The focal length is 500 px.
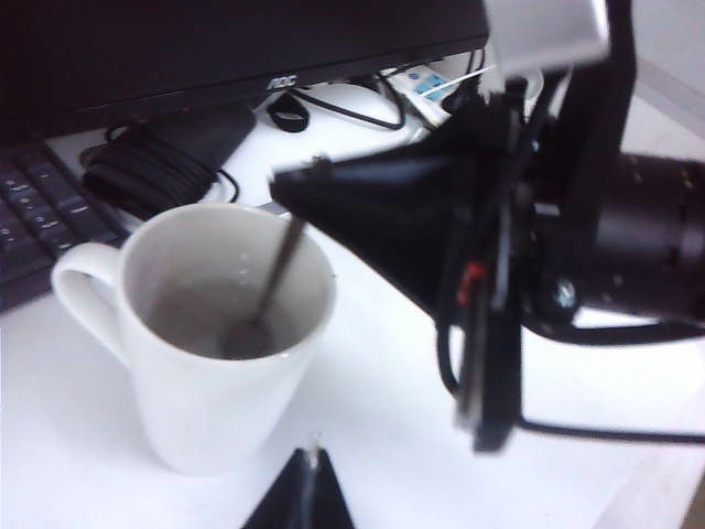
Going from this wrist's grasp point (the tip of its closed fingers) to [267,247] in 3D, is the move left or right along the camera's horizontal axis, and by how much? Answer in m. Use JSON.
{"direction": "left", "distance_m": 0.034}

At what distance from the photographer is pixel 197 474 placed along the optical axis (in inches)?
9.99

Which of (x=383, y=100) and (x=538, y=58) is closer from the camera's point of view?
(x=538, y=58)

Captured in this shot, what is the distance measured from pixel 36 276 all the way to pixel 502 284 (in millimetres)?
256

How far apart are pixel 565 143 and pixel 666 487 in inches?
11.99

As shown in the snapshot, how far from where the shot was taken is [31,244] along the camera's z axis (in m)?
0.285

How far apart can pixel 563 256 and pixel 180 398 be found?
0.478ft

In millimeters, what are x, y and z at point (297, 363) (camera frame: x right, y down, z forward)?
(-24, 37, 191)

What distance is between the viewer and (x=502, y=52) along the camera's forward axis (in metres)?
0.116

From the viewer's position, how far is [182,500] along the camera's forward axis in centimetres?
24.7

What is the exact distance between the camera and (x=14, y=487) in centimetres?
22.9

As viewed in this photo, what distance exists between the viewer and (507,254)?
147 mm

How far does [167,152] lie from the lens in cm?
36.0

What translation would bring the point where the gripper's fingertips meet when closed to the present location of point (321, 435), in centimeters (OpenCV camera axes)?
(-1.4, 6.1, 19.6)

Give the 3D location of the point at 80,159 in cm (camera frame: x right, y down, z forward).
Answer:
(-20.4, -7.7, 36.5)

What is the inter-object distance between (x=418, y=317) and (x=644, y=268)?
228 millimetres

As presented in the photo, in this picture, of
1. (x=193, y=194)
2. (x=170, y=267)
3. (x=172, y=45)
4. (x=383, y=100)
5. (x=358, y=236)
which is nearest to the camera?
(x=358, y=236)

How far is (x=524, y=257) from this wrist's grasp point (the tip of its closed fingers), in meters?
0.092

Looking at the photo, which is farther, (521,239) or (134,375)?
(134,375)

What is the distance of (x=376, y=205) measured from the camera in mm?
175

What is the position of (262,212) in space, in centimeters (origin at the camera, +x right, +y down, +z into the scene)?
(-4.4, -2.4, 22.1)

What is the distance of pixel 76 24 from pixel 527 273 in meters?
0.236

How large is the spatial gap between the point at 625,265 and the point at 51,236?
295mm

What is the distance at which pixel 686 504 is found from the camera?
13.27 inches

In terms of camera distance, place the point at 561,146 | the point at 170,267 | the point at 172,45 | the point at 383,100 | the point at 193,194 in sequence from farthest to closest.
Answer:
the point at 383,100 → the point at 193,194 → the point at 172,45 → the point at 170,267 → the point at 561,146

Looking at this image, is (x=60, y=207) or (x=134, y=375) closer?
(x=134, y=375)

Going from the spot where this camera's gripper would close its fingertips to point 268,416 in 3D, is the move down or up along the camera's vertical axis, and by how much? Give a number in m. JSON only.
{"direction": "down", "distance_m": 0.027}
